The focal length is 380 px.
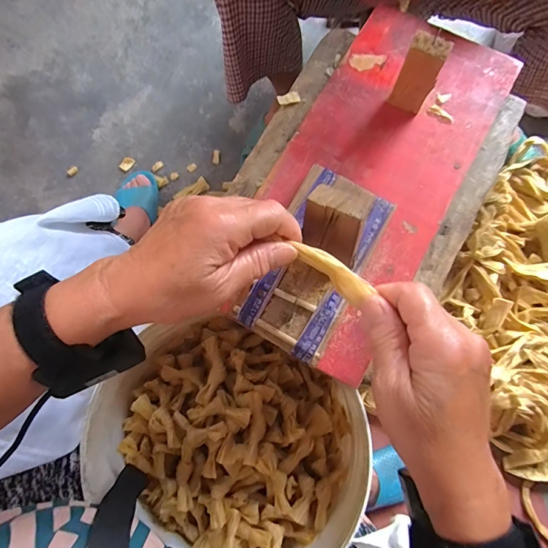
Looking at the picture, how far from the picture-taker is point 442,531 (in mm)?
206

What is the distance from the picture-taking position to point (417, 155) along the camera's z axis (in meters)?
0.378

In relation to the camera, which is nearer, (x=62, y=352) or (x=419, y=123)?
(x=62, y=352)

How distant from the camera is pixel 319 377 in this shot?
1.644 feet

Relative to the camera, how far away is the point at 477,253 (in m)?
0.670

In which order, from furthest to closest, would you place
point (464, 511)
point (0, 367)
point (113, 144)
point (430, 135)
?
1. point (113, 144)
2. point (430, 135)
3. point (0, 367)
4. point (464, 511)

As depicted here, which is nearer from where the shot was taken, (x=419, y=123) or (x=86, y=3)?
(x=419, y=123)

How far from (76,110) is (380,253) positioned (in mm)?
900

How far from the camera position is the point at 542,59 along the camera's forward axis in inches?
23.77

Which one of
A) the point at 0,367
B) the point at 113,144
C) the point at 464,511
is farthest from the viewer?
the point at 113,144

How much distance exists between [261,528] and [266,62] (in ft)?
2.277

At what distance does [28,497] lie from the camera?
1.145ft

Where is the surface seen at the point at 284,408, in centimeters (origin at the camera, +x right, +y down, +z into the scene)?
(1.2, 15.8, 44.7)

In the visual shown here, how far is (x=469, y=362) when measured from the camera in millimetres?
207

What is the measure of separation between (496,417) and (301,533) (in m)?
0.442

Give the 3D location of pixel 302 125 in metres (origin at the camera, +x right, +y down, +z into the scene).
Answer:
(0.029, -0.151, 0.388)

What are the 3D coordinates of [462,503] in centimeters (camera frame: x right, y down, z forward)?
(9.8, 12.0, 19.9)

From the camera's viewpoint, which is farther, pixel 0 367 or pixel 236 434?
pixel 236 434

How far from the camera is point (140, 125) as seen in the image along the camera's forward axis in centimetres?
90.4

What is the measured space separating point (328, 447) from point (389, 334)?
0.974 feet

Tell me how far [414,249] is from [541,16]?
0.490m

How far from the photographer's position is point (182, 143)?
887mm

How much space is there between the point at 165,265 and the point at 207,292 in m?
0.030
